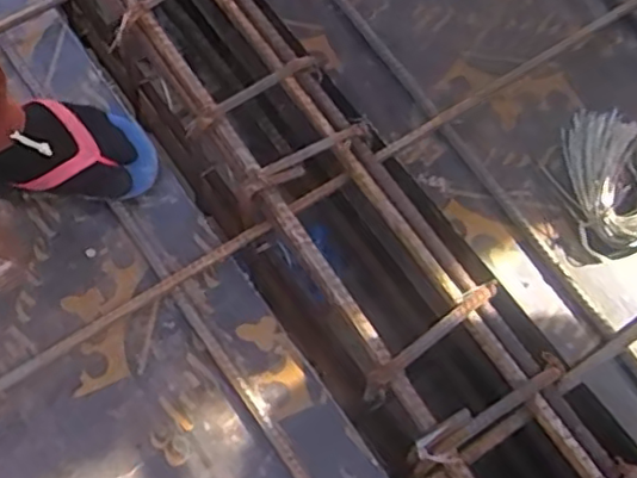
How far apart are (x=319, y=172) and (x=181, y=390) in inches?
13.51

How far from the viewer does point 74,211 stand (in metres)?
0.742

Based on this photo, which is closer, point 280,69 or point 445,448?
point 445,448

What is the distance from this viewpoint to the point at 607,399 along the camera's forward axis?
0.723 m

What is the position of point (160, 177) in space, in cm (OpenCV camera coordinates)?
(-16.8, -6.6, 76.2)

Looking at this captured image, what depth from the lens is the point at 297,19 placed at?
33.05 inches

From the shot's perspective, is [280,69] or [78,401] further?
[280,69]

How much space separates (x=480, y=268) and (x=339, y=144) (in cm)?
18.9

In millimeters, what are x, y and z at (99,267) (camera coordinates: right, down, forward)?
(-222, 29, 729)

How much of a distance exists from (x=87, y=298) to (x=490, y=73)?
1.667 ft

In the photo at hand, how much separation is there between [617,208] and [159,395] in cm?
49.4

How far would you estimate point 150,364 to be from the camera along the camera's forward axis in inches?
27.77

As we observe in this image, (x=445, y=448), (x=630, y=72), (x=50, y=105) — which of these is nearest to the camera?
(x=445, y=448)

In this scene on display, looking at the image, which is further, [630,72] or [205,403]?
[630,72]

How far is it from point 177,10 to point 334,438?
2.024ft

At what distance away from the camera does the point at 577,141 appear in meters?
0.796

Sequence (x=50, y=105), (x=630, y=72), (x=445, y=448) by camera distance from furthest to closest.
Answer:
(x=630, y=72) > (x=50, y=105) > (x=445, y=448)

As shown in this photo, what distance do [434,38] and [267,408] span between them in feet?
1.510

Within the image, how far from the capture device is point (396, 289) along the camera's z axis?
2.959ft

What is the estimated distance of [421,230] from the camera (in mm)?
719

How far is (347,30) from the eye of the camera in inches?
33.05

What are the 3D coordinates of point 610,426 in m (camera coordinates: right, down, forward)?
(0.270, 0.173, 0.723)

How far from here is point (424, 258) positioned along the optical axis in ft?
2.363
